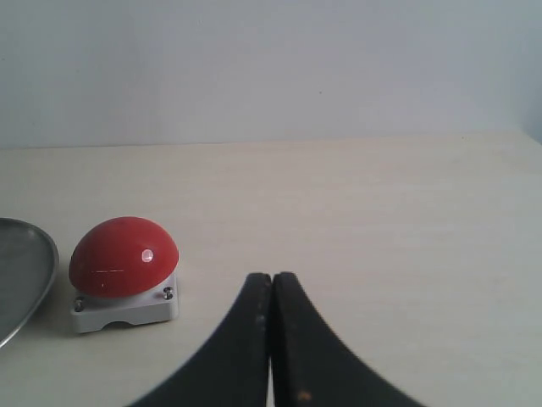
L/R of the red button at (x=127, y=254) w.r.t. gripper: Left.
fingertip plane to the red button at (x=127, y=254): 20.3 centimetres.
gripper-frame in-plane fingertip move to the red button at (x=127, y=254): 11.4 centimetres left, then 9.8 centimetres down.
